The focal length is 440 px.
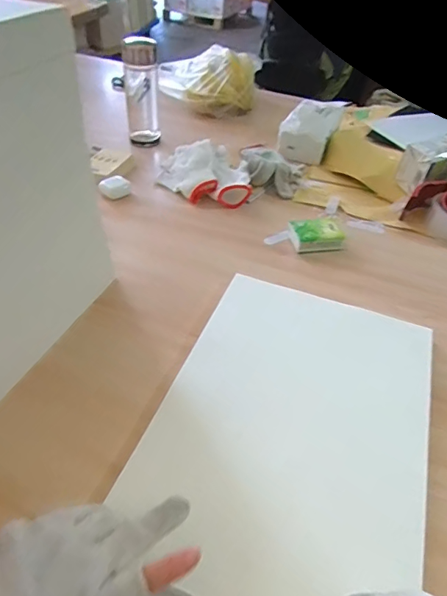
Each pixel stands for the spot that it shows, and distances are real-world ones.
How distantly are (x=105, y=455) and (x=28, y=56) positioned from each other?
35.4cm

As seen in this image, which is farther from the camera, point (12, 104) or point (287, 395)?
point (287, 395)

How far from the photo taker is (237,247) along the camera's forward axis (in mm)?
680

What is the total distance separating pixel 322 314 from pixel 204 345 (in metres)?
0.163

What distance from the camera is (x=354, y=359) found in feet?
1.712

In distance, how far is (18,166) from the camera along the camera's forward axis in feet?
1.203

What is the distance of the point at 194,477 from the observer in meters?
0.418

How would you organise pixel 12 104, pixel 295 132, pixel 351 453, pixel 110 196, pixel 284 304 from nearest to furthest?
pixel 12 104 < pixel 351 453 < pixel 284 304 < pixel 110 196 < pixel 295 132

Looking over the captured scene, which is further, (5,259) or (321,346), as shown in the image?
(321,346)

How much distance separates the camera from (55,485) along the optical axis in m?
0.403

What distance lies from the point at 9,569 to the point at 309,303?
42.4 cm

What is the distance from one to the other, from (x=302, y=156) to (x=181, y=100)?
35.3cm

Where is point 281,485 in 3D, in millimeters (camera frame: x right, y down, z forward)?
(56, 181, 427)

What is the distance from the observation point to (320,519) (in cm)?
40.2

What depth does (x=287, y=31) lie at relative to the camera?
1858 mm

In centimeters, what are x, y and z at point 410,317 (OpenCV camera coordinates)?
(25.3, 2.6, 59.9)

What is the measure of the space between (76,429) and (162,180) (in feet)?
1.609

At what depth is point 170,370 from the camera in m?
0.501

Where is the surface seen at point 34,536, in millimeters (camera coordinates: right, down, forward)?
(-122, 154, 286)

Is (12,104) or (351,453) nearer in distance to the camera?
(12,104)

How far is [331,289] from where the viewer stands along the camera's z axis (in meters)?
0.638

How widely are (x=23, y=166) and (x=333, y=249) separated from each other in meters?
0.453

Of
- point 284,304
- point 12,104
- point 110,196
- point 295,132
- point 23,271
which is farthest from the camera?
point 295,132
